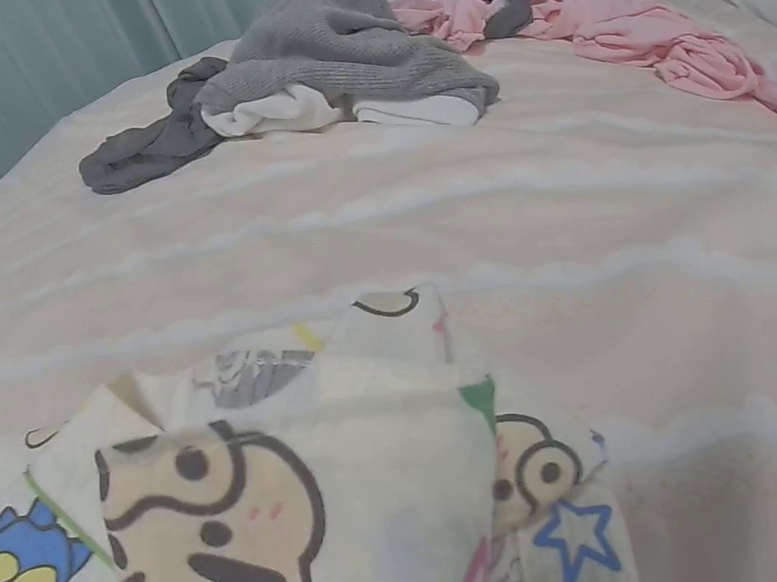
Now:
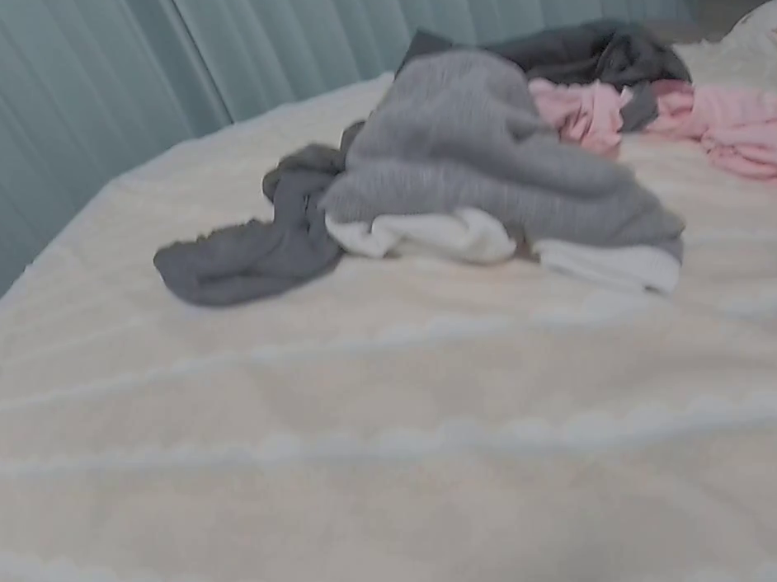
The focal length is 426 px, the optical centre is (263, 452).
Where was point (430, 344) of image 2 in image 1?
[257, 183]
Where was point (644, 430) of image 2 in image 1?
[398, 205]
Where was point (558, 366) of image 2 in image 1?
[345, 179]
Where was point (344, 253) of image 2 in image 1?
[219, 138]
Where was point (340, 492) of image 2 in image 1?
[166, 275]
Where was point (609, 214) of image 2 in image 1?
[405, 72]
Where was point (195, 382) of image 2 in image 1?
[91, 239]
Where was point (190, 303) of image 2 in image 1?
[102, 193]
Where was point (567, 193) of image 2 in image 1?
[374, 62]
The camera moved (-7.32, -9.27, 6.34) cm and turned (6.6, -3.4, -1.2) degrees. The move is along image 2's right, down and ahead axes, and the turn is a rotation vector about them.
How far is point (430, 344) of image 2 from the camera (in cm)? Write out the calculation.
In image 1: (257, 183)
Lens distortion: too large to triangulate
Estimated depth ≈ 21.3 cm
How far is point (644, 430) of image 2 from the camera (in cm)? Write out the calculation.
In image 1: (398, 205)
Lens distortion: too large to triangulate
Estimated depth ≈ 13.9 cm
